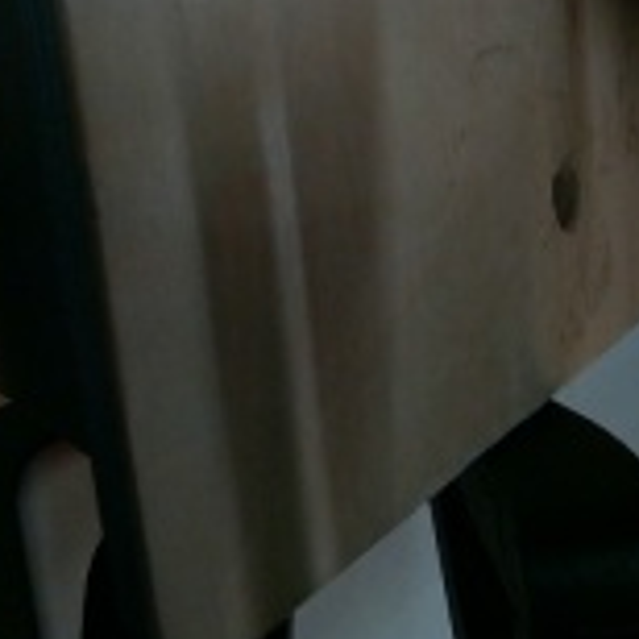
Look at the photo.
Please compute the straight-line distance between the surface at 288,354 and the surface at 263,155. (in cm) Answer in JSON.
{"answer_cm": 1.5}
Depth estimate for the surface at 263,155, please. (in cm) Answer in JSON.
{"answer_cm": 6.1}
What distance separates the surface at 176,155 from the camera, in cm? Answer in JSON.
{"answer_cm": 5.5}
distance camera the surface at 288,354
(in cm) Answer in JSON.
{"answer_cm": 6.5}
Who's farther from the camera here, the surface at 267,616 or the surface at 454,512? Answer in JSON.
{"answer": "surface at 454,512"}
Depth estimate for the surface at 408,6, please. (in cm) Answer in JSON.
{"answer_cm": 7.1}
